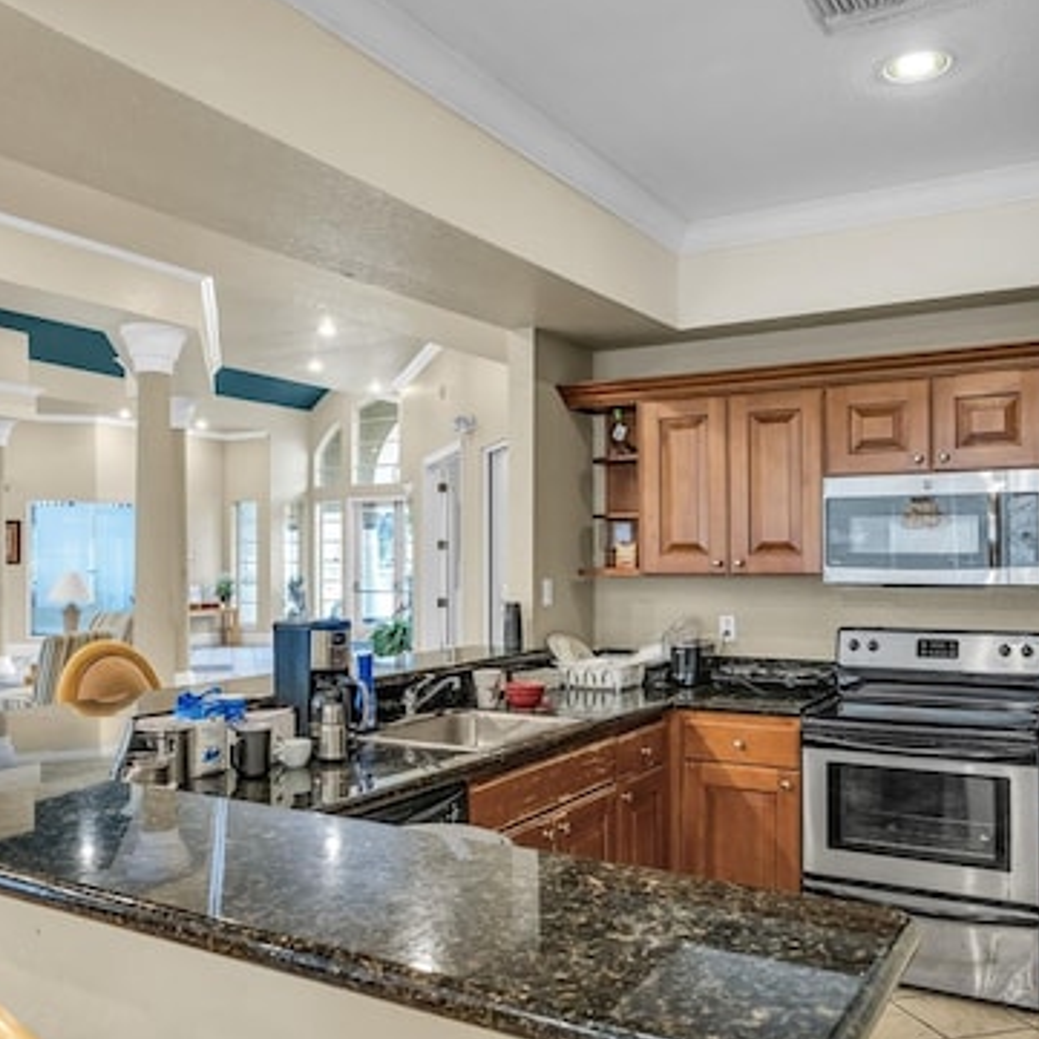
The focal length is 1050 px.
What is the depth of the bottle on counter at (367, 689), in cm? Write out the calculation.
Opposite edges: (363, 648), (369, 731)
True size ≈ 23.9 cm
Apparent size = √((369 - 363)² + (731 - 648)²) = 83 px
Depth = focal length × true size / apparent size = 1050 × 23.9 / 83 = 302.3 cm
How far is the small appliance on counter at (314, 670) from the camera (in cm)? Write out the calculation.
Opposite edges: (307, 619), (307, 733)
True size ≈ 31.1 cm
Apparent size = 733 - 619 = 114 px
Depth = focal length × true size / apparent size = 1050 × 31.1 / 114 = 286.4 cm
